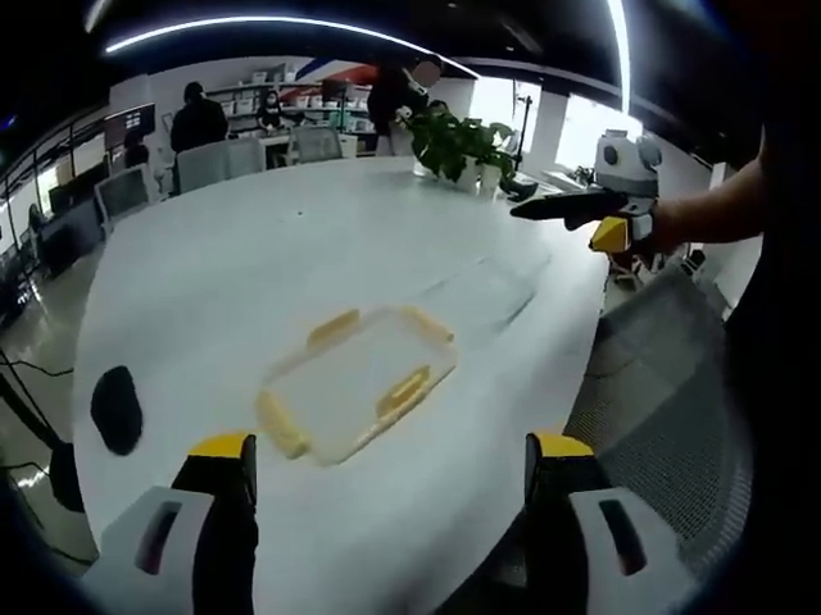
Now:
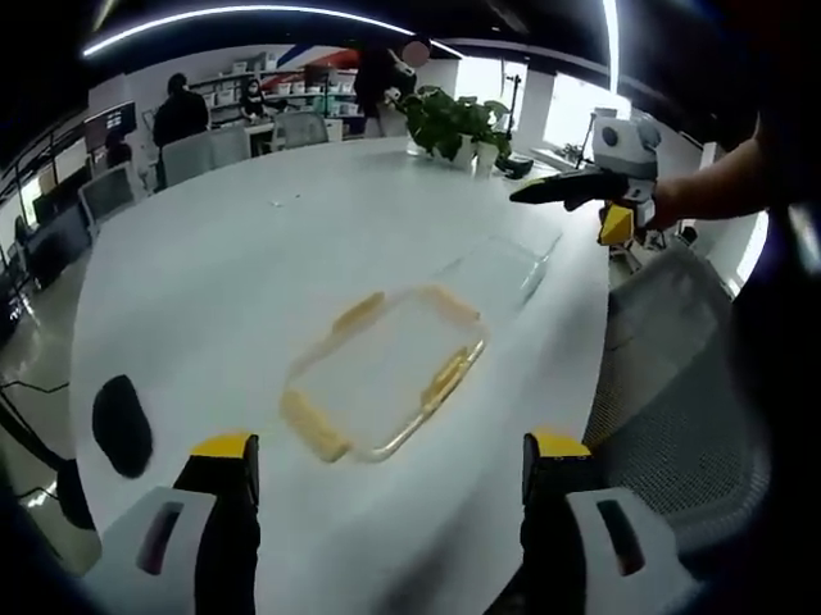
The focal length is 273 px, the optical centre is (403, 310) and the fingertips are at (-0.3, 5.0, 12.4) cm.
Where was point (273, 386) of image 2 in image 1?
[251, 386]
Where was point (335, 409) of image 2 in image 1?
[301, 412]
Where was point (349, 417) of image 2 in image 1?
[313, 420]
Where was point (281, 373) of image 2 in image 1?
[259, 375]
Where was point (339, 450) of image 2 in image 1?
[298, 448]
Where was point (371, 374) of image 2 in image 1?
[338, 384]
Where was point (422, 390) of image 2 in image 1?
[377, 402]
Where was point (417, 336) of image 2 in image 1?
[387, 353]
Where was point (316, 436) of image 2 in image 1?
[278, 434]
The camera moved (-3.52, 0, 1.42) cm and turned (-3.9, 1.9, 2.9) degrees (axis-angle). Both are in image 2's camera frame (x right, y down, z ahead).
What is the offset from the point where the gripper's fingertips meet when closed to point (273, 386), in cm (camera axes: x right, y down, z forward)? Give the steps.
In image 1: (251, 386)
Lens distortion: too large to triangulate
Estimated depth ≈ 19.9 cm
Right of the camera ≈ -10.6 cm
Down from the camera ≈ 6.2 cm
From the fingertips = (right, down, depth) - fingertips = (-10.6, 6.2, 19.9) - (-0.3, 5.0, 12.4) = (-10.3, 1.2, 7.5) cm
Between the fingers? no
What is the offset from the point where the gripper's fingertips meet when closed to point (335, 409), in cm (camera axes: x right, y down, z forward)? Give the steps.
In image 1: (301, 412)
Lens distortion: too large to triangulate
Estimated depth ≈ 19.4 cm
Right of the camera ≈ -5.2 cm
Down from the camera ≈ 7.5 cm
From the fingertips = (right, down, depth) - fingertips = (-5.2, 7.5, 19.4) - (-0.3, 5.0, 12.4) = (-4.9, 2.5, 7.0) cm
Between the fingers? no
